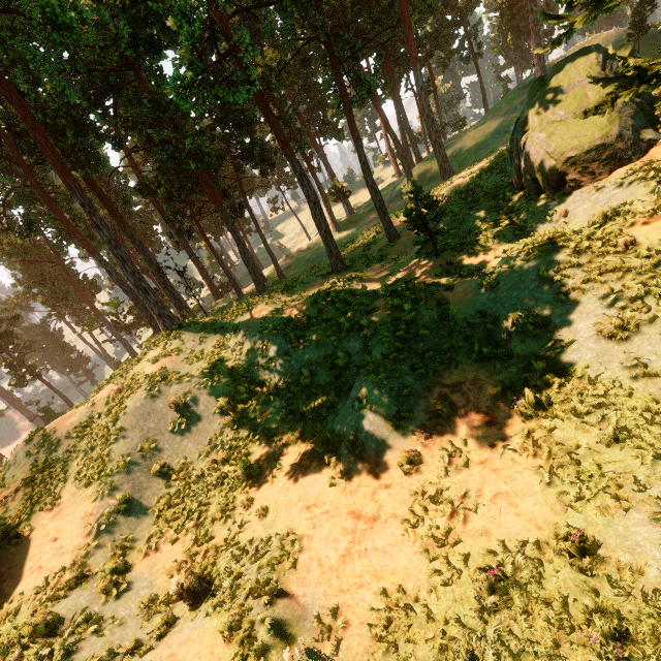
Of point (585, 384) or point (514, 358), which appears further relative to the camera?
point (514, 358)

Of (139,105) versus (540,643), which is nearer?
(540,643)

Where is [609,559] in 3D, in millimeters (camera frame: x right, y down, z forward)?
(3764, 3082, 4453)

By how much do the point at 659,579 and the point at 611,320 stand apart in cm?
474

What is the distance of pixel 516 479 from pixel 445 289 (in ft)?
23.5

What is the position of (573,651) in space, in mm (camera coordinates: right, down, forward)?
(2820, 3718, 3832)

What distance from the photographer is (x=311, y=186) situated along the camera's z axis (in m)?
19.6

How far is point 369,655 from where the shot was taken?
16.3ft

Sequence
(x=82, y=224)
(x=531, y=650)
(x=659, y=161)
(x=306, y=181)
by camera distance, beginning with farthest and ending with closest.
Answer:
(x=82, y=224)
(x=306, y=181)
(x=659, y=161)
(x=531, y=650)

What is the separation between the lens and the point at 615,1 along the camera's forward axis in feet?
36.6

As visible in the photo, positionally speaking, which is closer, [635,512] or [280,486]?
[635,512]

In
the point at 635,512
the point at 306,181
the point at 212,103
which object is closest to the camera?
the point at 635,512

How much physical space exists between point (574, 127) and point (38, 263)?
68.9 metres

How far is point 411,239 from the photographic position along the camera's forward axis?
20.4 meters

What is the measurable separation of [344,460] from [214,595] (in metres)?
4.01

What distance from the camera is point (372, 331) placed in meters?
11.3

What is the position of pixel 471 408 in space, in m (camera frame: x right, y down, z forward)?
(3.43, 1.89, 8.03)

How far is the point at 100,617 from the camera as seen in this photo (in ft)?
24.7

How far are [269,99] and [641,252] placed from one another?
43.9 m

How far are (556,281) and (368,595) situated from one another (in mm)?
8305

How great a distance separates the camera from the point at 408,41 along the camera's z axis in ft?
103

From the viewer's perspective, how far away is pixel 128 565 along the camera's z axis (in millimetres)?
9297

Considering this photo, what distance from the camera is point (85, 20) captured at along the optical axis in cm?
1253
